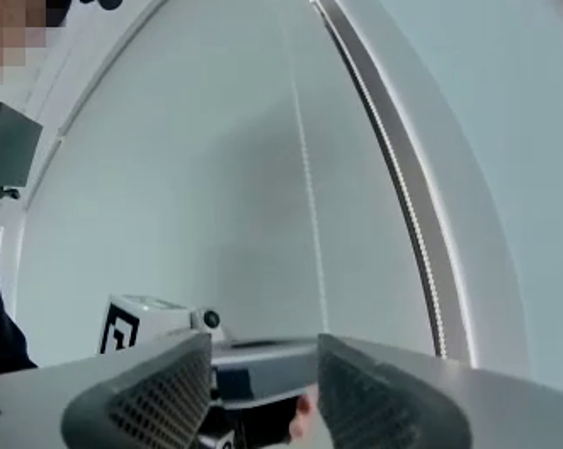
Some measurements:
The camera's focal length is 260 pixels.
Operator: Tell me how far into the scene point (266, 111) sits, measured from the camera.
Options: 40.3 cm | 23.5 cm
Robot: 40.3 cm
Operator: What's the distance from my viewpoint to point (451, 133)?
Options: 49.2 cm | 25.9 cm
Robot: 25.9 cm
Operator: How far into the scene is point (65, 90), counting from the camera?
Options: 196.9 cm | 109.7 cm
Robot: 109.7 cm
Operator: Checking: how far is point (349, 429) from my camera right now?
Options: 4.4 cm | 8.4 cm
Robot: 8.4 cm
